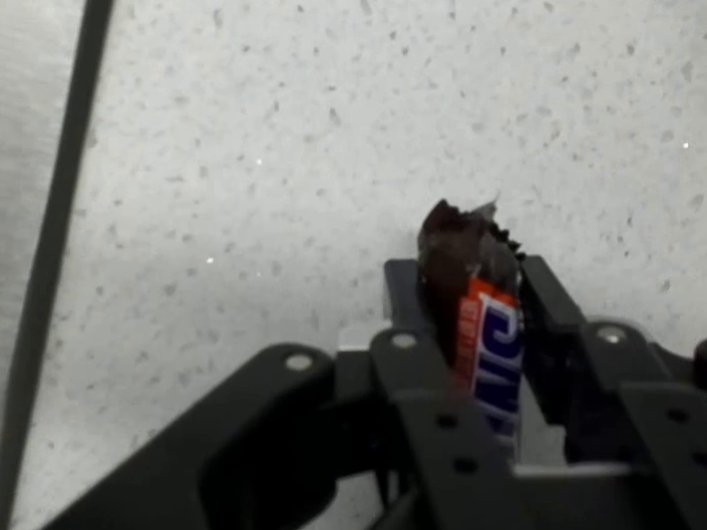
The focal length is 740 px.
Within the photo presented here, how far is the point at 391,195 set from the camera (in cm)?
19.8

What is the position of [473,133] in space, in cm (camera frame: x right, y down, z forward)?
(3.2, -3.5, 19.5)

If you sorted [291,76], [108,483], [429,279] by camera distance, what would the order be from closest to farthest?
[108,483]
[429,279]
[291,76]

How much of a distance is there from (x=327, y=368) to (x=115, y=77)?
0.350 ft

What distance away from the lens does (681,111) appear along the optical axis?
0.197 metres

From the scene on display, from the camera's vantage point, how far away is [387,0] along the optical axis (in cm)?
18.5

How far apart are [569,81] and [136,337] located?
135 millimetres

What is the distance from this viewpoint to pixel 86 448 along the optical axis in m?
0.210

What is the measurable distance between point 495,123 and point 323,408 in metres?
0.106

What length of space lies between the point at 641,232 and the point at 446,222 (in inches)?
2.62

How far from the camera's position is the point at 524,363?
16.0 cm

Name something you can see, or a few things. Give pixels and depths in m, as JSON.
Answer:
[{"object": "chocolate bar", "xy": [473, 302], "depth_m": 0.152}]

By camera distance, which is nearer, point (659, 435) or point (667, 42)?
point (659, 435)

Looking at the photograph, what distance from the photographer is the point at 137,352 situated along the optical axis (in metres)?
0.204

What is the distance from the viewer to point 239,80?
0.615 feet

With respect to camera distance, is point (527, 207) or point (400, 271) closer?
point (400, 271)

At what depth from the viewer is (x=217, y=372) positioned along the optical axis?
0.206 meters

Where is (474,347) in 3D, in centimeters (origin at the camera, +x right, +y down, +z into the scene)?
(2.5, 1.7, 15.1)
